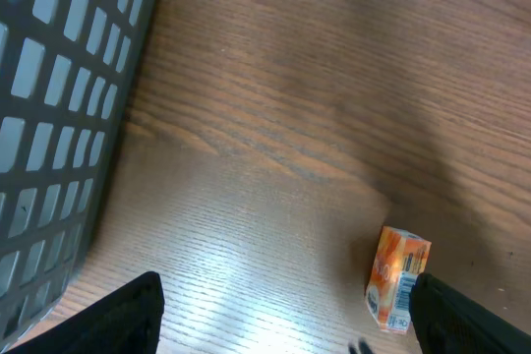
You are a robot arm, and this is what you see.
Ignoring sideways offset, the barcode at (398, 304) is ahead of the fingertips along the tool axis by 11 centimetres.
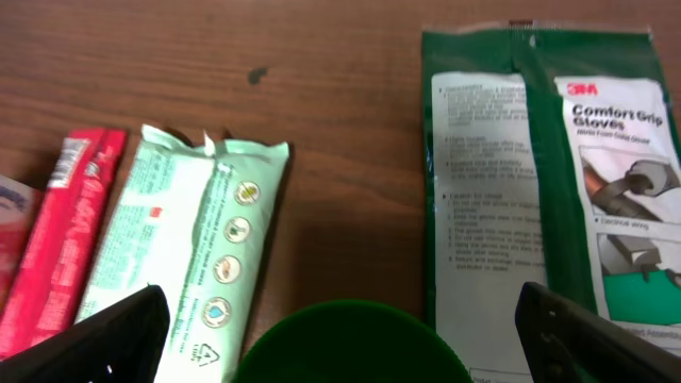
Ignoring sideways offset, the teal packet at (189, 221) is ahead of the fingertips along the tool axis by 7 centimetres.
